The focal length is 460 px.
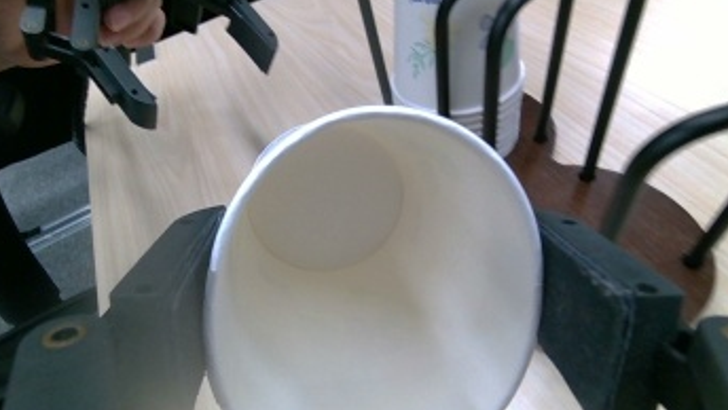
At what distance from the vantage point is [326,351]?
0.369 ft

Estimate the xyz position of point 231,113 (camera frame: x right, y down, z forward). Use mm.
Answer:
(-110, -76, 375)

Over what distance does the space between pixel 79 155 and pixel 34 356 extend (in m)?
1.756

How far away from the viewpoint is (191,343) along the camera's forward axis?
0.235 feet

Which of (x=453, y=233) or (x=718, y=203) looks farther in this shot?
(x=718, y=203)

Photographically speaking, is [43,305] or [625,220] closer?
[625,220]

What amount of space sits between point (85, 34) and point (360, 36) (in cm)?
25.2

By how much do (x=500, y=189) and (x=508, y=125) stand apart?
0.182 meters

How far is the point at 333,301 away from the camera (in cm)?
13.9

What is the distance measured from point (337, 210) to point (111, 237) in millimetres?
225

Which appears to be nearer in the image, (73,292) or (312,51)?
(312,51)

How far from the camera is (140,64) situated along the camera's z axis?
46.3cm

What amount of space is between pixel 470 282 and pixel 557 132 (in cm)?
22.3

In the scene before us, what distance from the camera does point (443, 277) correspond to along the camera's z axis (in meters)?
0.122

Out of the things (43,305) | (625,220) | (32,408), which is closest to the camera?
(32,408)

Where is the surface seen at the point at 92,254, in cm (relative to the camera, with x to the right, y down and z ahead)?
(-74.7, 13.7, 120.7)

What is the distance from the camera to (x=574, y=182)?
25.5 cm

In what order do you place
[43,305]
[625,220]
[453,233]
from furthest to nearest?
[43,305] > [625,220] > [453,233]

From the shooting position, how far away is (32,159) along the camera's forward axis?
1562 millimetres

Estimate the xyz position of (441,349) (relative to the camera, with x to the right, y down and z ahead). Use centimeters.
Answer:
(1.7, 3.3, 10.6)

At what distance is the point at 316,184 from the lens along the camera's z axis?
0.141m

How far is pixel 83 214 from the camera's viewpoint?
1.320 metres

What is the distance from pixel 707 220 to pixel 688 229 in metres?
0.024
